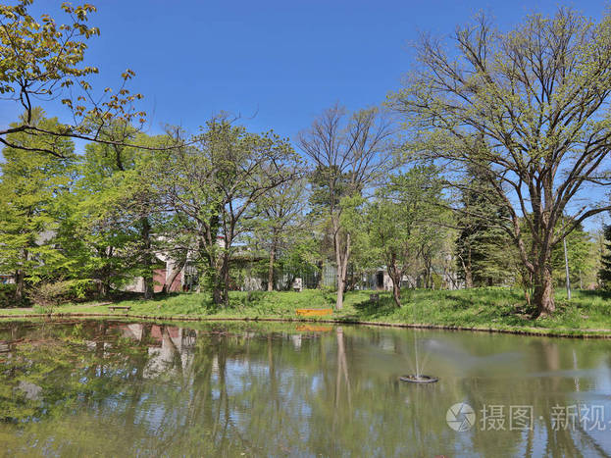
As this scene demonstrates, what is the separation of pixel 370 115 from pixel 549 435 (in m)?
21.2

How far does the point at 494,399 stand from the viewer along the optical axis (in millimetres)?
6365

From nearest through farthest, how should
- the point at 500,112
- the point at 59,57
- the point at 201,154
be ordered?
the point at 59,57
the point at 500,112
the point at 201,154

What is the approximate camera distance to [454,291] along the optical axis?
21099 mm

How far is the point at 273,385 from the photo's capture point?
290 inches

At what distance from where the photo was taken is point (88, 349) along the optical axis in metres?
11.6

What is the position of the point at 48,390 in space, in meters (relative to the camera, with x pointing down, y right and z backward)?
(2.74, -4.35, -6.92)

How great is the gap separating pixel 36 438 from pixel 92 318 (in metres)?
19.7

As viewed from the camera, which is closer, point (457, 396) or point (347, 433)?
point (347, 433)

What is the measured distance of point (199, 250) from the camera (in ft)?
76.2

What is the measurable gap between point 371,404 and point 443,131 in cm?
1261

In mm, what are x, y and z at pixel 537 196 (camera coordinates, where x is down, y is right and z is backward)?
(-1355, 9730, -16330)

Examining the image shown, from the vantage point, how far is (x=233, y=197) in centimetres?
2338

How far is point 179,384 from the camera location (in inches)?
292

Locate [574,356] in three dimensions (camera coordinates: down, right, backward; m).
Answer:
(3.35, 7.06, -10.22)

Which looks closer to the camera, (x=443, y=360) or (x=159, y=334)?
(x=443, y=360)

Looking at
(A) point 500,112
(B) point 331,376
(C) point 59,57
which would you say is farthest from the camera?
(A) point 500,112

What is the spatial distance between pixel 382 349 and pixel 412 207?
10.1 meters

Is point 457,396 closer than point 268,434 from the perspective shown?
No

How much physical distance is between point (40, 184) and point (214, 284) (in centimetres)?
1373

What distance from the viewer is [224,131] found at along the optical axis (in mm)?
21799

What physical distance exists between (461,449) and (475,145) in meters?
13.8

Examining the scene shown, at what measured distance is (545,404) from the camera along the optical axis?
605cm
